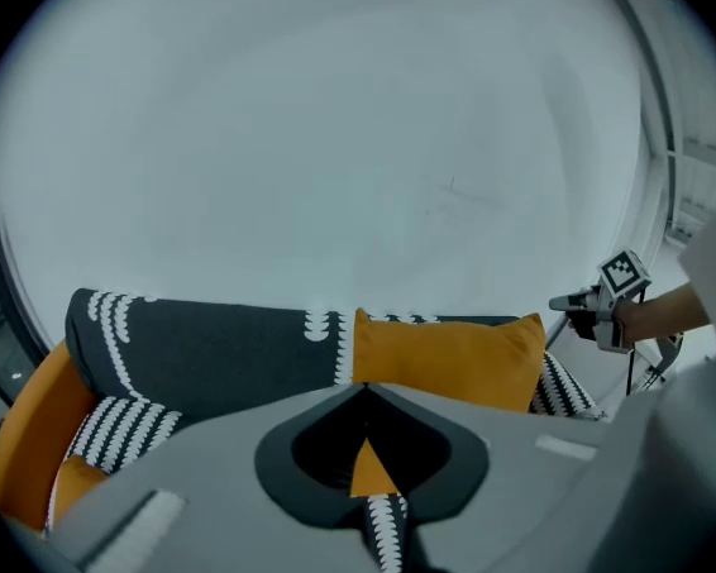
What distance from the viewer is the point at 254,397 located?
0.362 meters

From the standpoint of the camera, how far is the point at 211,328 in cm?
32.3

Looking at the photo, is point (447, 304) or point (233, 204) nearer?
point (233, 204)

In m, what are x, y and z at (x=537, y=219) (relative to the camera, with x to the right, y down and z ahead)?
(0.465, -0.185, 0.371)

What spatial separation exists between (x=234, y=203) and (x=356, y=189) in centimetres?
20.9

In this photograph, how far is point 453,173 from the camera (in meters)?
0.308

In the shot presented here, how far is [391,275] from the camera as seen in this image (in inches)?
15.46

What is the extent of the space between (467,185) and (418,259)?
183 millimetres

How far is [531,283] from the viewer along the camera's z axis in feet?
1.566

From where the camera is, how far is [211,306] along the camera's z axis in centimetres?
34.1

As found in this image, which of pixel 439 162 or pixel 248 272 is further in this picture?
pixel 248 272

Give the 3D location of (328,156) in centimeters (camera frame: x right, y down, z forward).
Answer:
(-5.0, -21.1, 27.8)

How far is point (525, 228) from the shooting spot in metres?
0.379

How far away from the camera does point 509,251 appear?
405 mm

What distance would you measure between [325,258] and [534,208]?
52.5 cm

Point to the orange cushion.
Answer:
(447, 362)

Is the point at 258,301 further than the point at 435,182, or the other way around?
the point at 258,301

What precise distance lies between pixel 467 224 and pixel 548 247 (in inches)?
13.59
